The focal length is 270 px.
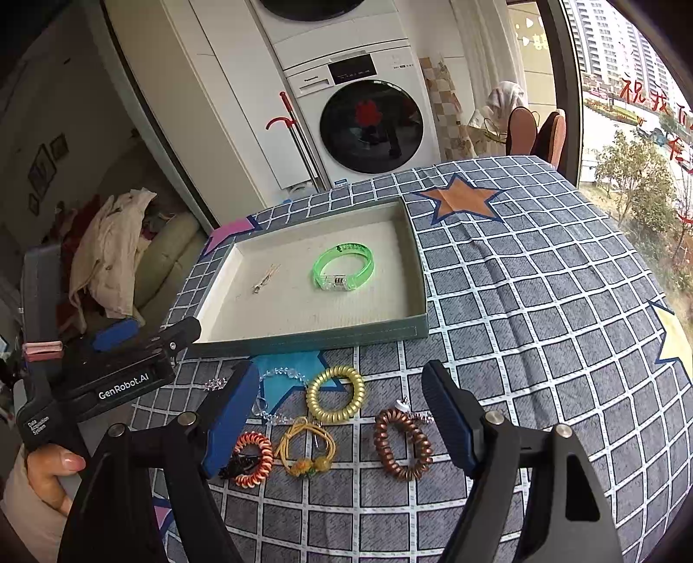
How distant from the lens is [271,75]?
889 millimetres

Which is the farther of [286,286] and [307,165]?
[307,165]

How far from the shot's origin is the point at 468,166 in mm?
420

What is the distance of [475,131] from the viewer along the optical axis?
30.46 inches

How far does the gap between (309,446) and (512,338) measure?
206mm

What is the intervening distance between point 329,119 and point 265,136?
33.3cm

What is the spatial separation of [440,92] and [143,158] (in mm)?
1619

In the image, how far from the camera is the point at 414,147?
1139 mm

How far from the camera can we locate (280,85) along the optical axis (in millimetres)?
935

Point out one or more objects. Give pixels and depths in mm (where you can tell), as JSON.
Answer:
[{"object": "orange coil tie", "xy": [252, 458]}, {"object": "shallow green-walled tray", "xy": [312, 336], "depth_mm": 245}, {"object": "copper coil tie", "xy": [403, 444]}, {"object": "yellow band", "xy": [306, 448]}, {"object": "gold coil tie", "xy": [336, 394]}, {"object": "green bangle", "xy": [344, 267]}]

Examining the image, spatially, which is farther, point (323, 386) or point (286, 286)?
point (286, 286)

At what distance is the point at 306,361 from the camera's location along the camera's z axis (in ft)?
0.874

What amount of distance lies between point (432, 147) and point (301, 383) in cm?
132.5

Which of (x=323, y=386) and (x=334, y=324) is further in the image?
(x=334, y=324)

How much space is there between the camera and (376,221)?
1.248ft

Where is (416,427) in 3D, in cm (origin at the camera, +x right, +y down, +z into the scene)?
(6.0, 10.1, 18.1)

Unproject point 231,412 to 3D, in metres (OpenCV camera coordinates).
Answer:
(-0.039, 0.042, 0.084)

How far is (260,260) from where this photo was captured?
420mm
